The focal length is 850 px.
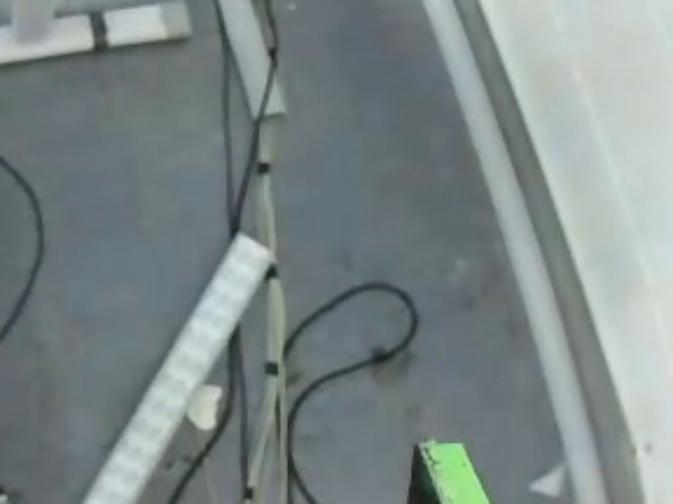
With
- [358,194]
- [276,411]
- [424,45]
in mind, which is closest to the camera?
[276,411]

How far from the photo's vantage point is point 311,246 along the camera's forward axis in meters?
1.299

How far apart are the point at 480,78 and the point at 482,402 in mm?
554

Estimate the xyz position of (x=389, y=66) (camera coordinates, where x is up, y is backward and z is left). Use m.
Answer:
(0.315, -1.428, -0.094)

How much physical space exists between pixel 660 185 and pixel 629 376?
31.9cm

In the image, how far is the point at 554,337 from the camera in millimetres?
1394

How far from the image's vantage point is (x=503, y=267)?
1.408m

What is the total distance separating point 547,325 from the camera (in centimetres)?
139.7

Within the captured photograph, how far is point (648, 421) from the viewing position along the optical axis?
128.5 centimetres

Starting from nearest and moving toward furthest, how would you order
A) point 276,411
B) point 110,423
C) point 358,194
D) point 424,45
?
point 110,423 → point 276,411 → point 358,194 → point 424,45

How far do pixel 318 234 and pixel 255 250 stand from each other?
111 millimetres

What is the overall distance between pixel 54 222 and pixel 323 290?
0.413 meters

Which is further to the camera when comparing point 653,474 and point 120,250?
point 653,474

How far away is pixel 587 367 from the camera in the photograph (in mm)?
1373

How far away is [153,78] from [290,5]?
280 mm

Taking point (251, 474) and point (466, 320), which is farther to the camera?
point (466, 320)

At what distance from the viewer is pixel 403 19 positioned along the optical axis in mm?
1464

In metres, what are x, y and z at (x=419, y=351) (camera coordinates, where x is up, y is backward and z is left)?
(-0.154, -1.320, -0.131)

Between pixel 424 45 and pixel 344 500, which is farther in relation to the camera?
pixel 424 45

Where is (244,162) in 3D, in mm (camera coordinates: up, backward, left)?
(138, -1293, 140)

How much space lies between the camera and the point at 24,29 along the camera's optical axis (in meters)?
1.165

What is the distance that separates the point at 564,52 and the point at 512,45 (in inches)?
5.17

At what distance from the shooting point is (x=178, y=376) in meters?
1.165
